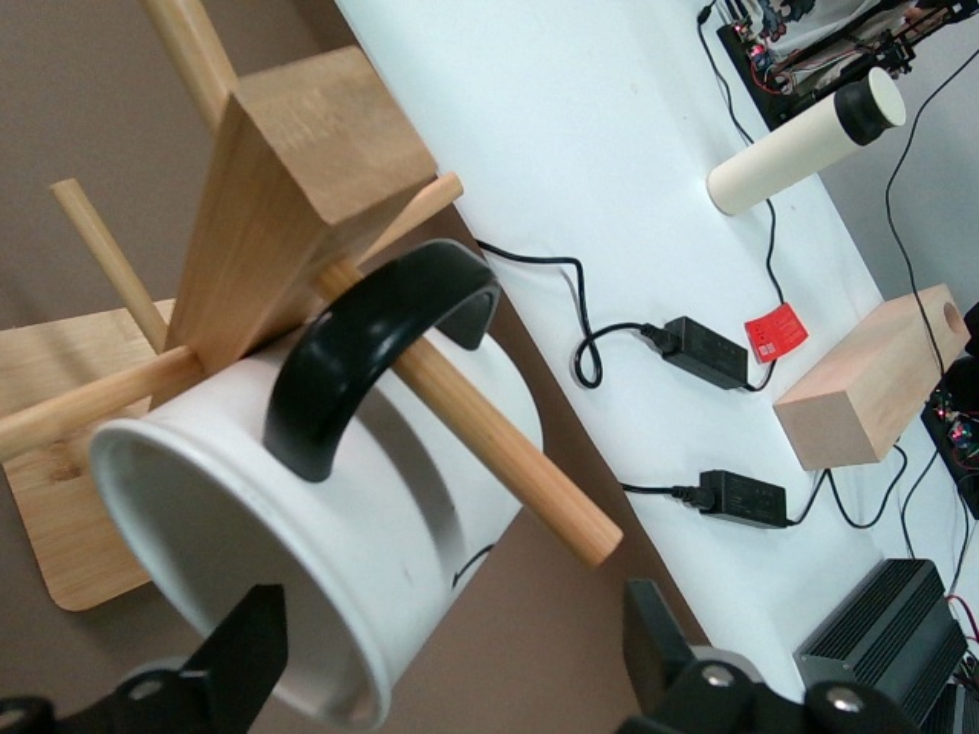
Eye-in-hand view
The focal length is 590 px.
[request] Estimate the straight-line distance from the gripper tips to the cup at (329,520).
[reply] Around 2.4 in, I'd say.
